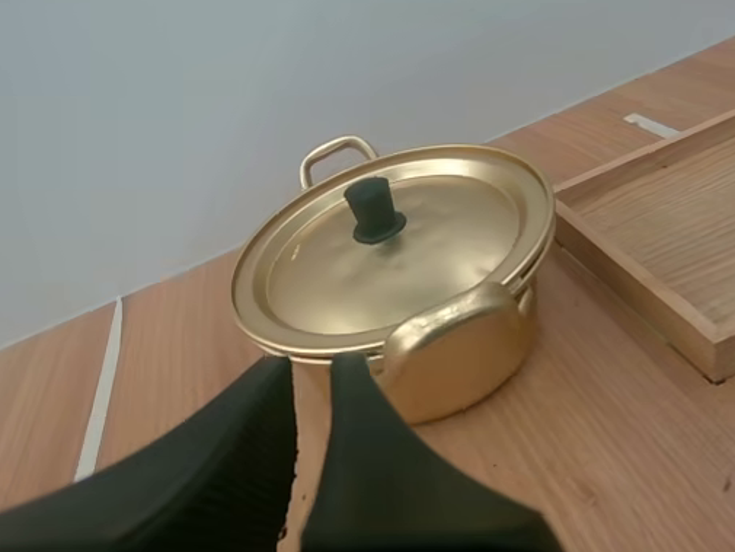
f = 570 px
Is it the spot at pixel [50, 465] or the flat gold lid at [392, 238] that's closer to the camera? The flat gold lid at [392, 238] is nearer the lens.
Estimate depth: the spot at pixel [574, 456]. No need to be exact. Its depth is about 24 centimeters.
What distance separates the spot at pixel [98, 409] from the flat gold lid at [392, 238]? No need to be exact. They're about 24 centimeters apart.
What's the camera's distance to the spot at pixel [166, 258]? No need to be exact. Approximately 49 centimeters.
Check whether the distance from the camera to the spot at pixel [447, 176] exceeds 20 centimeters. yes
